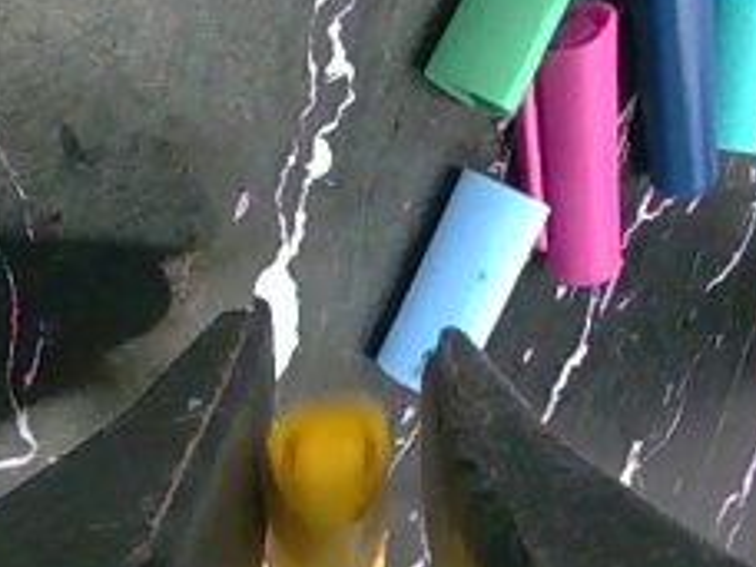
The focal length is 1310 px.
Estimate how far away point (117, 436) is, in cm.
10.5
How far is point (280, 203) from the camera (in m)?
0.159
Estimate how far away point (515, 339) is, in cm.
20.1
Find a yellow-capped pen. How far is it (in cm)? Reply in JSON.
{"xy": [326, 455], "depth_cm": 13.7}
